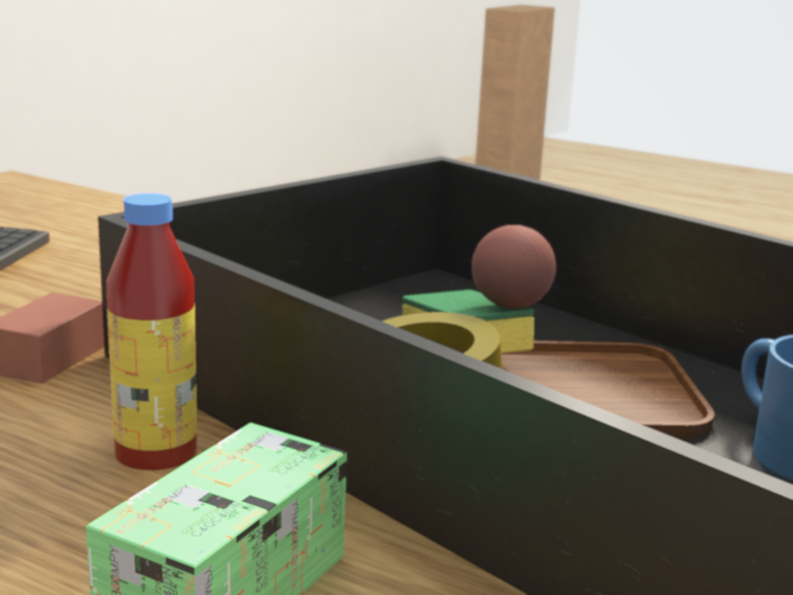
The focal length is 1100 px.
Seen from the camera, the mug @ [773, 403] lies at a depth of seventy-five centimetres.
Seen from the camera, the ball @ [514, 267] lies at a depth of eighty-five centimetres.
Seen from the camera, the bottle @ [152, 341] lies at a depth of seventy centimetres.
Seen from the camera, the box @ [227, 522] lies at a depth of fifty-four centimetres.
Seen from the camera, the surface at [296, 107] lies at a depth of four hundred seventeen centimetres.
Seen from the camera, the surface at [78, 220] lies at a depth of one hundred twenty-nine centimetres.
